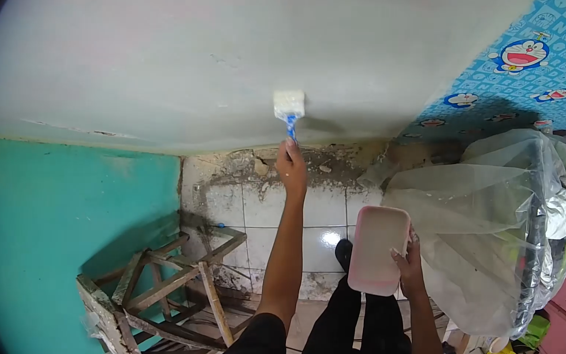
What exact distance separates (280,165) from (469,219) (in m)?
0.427

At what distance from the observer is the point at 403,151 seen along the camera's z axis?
1.085 meters

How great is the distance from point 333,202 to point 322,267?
0.395m

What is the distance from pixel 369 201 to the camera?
1159mm

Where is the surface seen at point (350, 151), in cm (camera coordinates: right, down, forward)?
(36.6, -13.6, 118.7)

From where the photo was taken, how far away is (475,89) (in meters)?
0.314

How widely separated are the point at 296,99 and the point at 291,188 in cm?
19.0

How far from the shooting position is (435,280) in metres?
0.614

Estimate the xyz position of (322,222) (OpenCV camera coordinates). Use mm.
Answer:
(217, 257, 1250)

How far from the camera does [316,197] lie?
4.125ft

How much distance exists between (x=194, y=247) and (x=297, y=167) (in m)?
1.349

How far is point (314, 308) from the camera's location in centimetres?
123.1

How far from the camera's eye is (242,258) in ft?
4.517

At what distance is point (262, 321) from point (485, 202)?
1.499ft

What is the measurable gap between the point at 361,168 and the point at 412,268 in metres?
0.847

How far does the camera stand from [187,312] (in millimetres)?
1315

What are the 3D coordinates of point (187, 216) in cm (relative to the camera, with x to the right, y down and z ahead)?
(-69.2, 28.1, 151.6)

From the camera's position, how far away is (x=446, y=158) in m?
0.946
